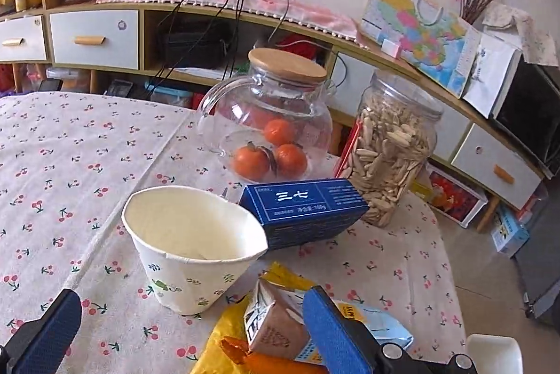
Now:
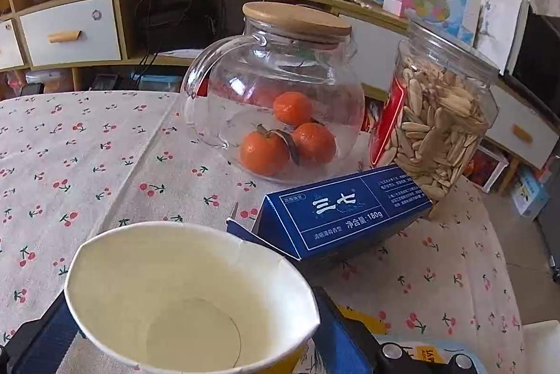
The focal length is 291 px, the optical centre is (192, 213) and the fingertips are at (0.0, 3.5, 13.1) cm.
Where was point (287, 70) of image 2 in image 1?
[275, 104]
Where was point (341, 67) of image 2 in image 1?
[316, 105]
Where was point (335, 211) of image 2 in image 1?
[291, 200]
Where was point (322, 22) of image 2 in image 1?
[304, 73]
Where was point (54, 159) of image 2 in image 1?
[88, 147]
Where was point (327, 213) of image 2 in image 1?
[285, 201]
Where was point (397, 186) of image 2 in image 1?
[342, 191]
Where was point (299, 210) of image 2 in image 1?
[266, 197]
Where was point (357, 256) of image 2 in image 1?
[312, 243]
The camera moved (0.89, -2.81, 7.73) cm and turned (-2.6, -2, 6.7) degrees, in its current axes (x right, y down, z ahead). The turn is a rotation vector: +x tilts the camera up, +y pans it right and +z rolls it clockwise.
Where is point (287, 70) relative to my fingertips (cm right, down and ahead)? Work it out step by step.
Same point in image 1: (275, 104)
Lens distortion: too large to triangulate
Depth ~ 17.6 cm
Right of the camera ~ 6.6 cm
Down from the camera ~ -9.9 cm
Offset = (right, down, depth) - fingertips = (6.6, -9.9, 17.6) - (0.0, 3.5, 13.1) = (6.6, -13.4, 4.5) cm
Would the fingertips close on that exact spot? no
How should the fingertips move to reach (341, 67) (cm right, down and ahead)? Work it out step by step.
Same point in image 1: (316, 105)
Lens distortion: too large to triangulate
Depth ~ 17.5 cm
Right of the camera ~ 11.1 cm
Down from the camera ~ -10.8 cm
Offset = (right, down, depth) - fingertips = (11.1, -10.8, 17.5) - (0.0, 3.5, 13.1) = (11.1, -14.3, 4.4) cm
Would the fingertips close on that exact spot? no
